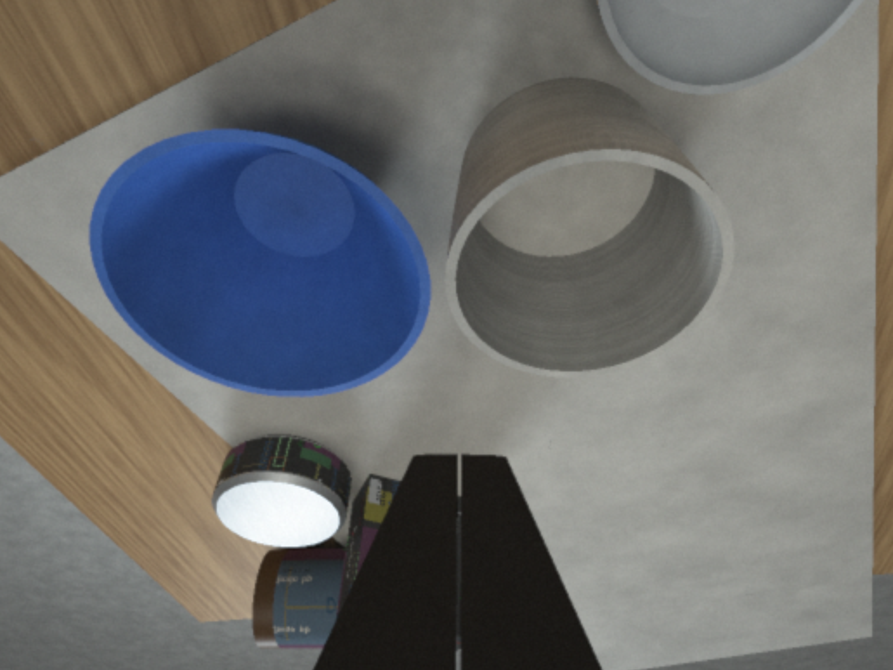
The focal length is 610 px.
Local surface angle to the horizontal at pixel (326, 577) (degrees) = 89
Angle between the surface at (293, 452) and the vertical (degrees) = 0
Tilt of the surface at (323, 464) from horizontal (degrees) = 90
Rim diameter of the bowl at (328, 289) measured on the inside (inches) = 5
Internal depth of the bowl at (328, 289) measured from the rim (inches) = 2
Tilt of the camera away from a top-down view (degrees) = 43
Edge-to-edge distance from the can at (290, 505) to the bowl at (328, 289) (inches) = 4
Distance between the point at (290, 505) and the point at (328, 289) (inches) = 7
